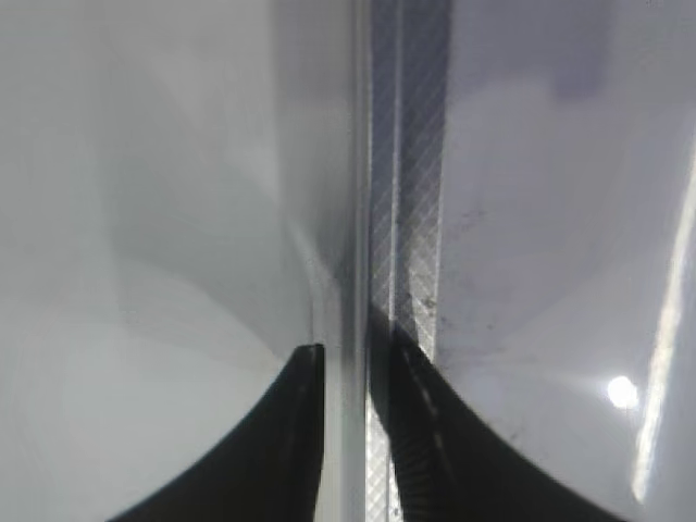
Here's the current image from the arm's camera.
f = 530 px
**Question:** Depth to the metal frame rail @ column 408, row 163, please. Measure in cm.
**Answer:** approx. 11.3cm

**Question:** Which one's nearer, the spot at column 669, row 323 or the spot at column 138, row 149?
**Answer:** the spot at column 138, row 149

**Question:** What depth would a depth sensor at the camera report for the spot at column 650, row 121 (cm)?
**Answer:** approx. 11.8cm

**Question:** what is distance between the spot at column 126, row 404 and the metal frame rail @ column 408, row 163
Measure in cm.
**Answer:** approx. 8.4cm

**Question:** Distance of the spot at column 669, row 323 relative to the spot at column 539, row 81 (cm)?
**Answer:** approx. 7.4cm

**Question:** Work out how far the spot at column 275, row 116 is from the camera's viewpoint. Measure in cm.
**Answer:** approx. 10.7cm

